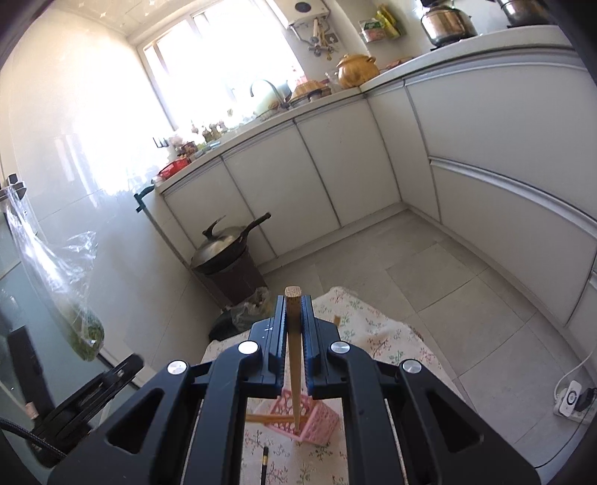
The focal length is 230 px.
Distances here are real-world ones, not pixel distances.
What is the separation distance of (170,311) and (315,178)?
92.8 cm

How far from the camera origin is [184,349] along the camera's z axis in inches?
31.20

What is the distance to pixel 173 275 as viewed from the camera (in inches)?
37.64

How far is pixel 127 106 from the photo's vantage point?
0.910m

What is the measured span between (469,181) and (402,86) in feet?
1.398

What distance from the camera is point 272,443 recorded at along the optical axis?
0.310m

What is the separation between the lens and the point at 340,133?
104.1 centimetres

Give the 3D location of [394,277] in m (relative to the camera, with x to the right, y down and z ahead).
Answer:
(0.423, 0.132, 0.903)

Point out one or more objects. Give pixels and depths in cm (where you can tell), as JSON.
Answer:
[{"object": "wooden chopstick", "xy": [294, 335]}, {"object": "pink basket", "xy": [317, 417], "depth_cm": 26.4}]

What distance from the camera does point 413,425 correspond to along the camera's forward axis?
44 millimetres

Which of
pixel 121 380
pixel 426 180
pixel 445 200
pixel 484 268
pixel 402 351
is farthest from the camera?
pixel 426 180

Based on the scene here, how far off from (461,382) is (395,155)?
3.398 feet

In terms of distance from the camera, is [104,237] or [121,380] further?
[104,237]

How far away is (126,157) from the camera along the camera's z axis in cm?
85.4

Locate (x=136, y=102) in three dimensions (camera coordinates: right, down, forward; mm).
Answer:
(-1047, -954, 1023)

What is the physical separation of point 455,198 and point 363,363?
0.885 metres

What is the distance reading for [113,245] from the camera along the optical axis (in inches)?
25.26

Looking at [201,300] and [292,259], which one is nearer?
[201,300]
